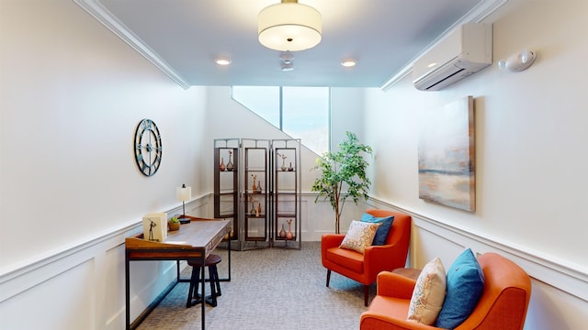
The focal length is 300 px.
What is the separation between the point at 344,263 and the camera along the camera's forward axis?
3236 mm

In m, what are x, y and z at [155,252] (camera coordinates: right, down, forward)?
(-1.11, 0.70, 2.41)

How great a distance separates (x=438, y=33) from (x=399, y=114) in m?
1.31

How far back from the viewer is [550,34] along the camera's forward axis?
159 centimetres

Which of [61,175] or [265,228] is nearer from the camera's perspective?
[61,175]

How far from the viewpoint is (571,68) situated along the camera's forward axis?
148 cm

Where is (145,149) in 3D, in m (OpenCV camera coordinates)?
(-1.44, -0.15, 2.93)

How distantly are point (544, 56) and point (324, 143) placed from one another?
4165mm

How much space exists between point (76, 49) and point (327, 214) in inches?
177

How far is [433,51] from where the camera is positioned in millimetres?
2406

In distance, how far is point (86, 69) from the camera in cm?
206

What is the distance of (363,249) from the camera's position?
10.6 feet

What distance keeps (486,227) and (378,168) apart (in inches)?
95.3

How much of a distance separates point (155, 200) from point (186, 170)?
47.0 inches

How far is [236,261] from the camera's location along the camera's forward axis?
176 inches

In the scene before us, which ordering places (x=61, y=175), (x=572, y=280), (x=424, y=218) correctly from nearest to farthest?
(x=572, y=280) → (x=61, y=175) → (x=424, y=218)

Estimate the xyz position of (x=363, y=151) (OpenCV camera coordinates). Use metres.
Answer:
(1.17, -0.23, 5.10)

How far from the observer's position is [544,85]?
1629 millimetres

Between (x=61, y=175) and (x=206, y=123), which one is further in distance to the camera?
(x=206, y=123)

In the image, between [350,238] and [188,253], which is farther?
[350,238]

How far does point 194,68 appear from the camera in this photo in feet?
11.2

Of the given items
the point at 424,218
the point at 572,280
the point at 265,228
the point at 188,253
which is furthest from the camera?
the point at 265,228

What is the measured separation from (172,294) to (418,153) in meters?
3.05
